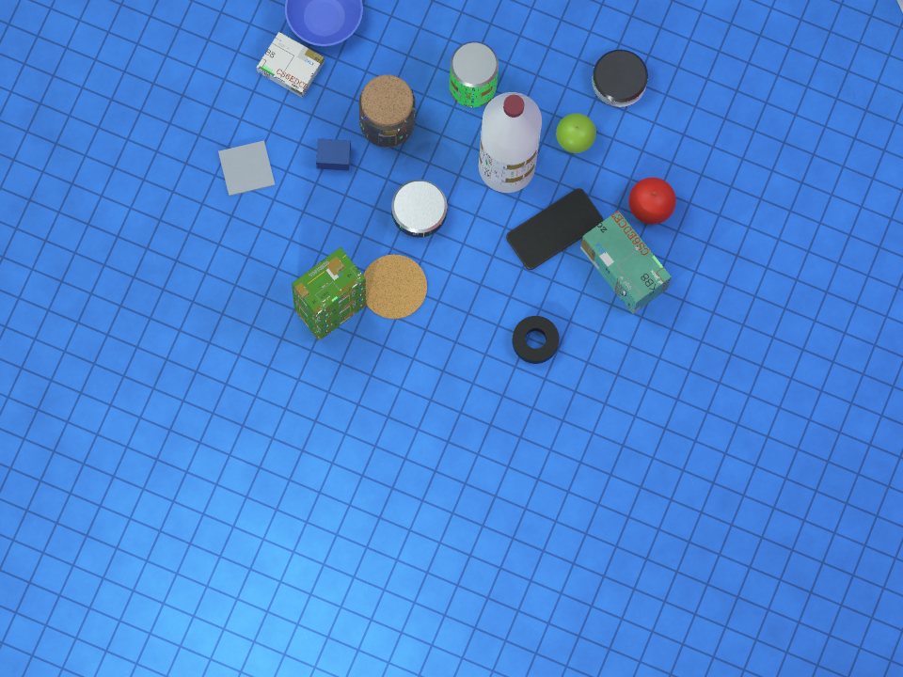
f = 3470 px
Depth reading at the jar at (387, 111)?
Its depth is about 5.24m.
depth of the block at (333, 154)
I'd say 5.31m.
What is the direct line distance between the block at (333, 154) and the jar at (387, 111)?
Just about 0.12m.
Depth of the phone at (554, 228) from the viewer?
Roughly 5.32m.
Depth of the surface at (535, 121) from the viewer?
Roughly 5.10m from the viewpoint.
